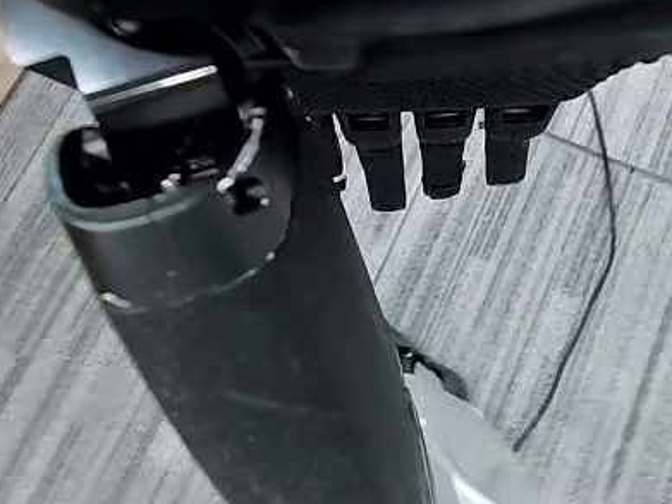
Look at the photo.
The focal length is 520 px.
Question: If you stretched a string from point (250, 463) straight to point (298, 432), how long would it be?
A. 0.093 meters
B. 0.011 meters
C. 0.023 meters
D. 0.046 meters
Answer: B

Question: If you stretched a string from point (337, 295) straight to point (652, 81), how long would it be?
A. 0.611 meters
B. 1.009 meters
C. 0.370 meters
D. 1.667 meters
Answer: A

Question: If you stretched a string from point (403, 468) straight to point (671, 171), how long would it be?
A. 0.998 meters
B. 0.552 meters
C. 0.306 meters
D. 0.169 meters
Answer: B

